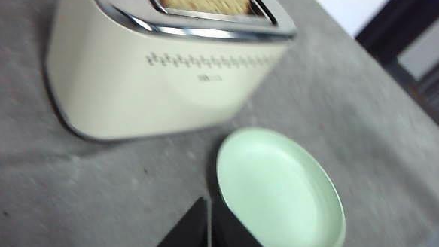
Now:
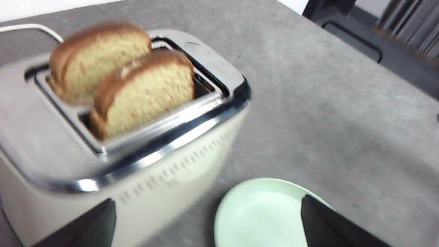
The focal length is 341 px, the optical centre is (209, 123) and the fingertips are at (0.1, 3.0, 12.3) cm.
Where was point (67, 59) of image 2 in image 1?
out of view
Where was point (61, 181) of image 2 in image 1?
[125, 11]
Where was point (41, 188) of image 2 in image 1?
[105, 11]
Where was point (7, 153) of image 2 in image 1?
out of view
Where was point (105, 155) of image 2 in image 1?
[164, 14]
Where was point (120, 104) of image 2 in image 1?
out of view
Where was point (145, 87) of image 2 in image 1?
out of view
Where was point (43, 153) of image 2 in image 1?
out of view
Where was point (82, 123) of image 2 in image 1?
out of view
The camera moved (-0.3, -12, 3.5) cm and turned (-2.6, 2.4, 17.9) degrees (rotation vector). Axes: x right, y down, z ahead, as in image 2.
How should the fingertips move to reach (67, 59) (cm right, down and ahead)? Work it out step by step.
In image 1: out of view, so can't triangulate
Depth by eye ≈ 29.4 cm
Right of the camera = (x − centre x) × depth ÷ focal length = (67 − 209) × 29.4 ÷ 341 = -12.2 cm
Down from the camera = (y − centre y) × depth ÷ focal length = (59 − 123) × 29.4 ÷ 341 = -5.5 cm
Offset = (right, down, depth) − fingertips = (-12.2, -5.5, 29.4) − (0.1, 3.0, 12.3) = (-12.3, -8.5, 17.1) cm
Between the fingers? no
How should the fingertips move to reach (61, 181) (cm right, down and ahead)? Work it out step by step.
In image 1: (125, 11)
Lens distortion: small
Corrected for the turn = (125, 11) rotated by (2.6, -2.4, -17.9) degrees = (75, 27)
Disparity in y = 27 − 181 = -154 px
Pixels from centre = 27 − 123 = -96 px
Depth = (focal length × move down − pixels from centre × move ahead) ÷ disparity = (341 × (-12) − (-96) × 3.5) ÷ (-154) = (-4092 − (-336)) ÷ (-154) = -3756 ÷ (-154) = 24.4 cm
Right of the camera = (x − centre x) × depth ÷ focal length = (61 − 209) × 24.4 ÷ 341 = -10.6 cm
Down from the camera = (y − centre y) × depth ÷ focal length = (181 − 123) × 24.4 ÷ 341 = 4.2 cm
Offset = (right, down, depth) − fingertips = (-10.6, 4.2, 24.4) − (0.1, 3.0, 12.3) = (-10.7, 1.2, 12.1) cm
Between the fingers? no
